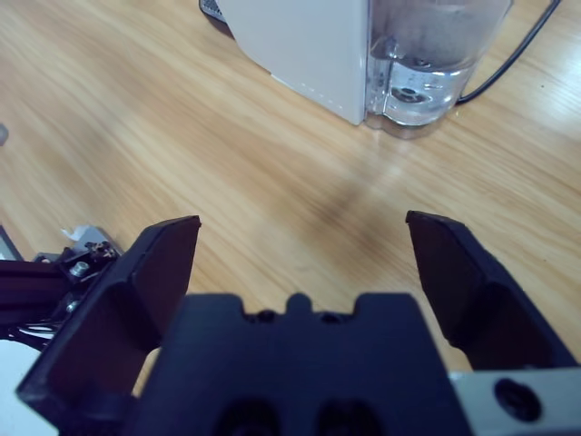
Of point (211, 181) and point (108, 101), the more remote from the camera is point (108, 101).
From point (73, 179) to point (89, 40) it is 9 inches.
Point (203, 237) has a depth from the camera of 12 inches.
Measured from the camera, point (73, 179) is 14 inches away.
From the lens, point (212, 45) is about 13 inches away.
